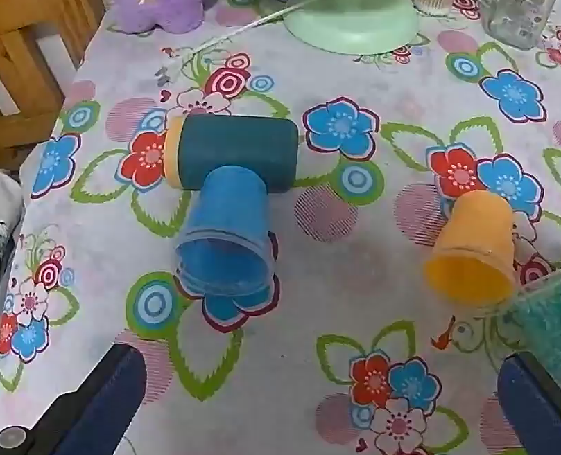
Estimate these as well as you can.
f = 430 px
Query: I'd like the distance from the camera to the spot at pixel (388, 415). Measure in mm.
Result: The camera is 282 millimeters from the spot at pixel (388, 415).
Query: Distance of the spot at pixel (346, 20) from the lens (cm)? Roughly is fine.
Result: The depth is 47 centimeters.
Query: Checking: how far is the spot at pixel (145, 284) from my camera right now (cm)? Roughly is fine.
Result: Approximately 34 centimeters.
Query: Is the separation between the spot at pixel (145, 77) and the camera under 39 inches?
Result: yes
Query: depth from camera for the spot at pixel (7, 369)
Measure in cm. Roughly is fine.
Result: 31 centimeters.
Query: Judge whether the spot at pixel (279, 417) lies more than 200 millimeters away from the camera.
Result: yes
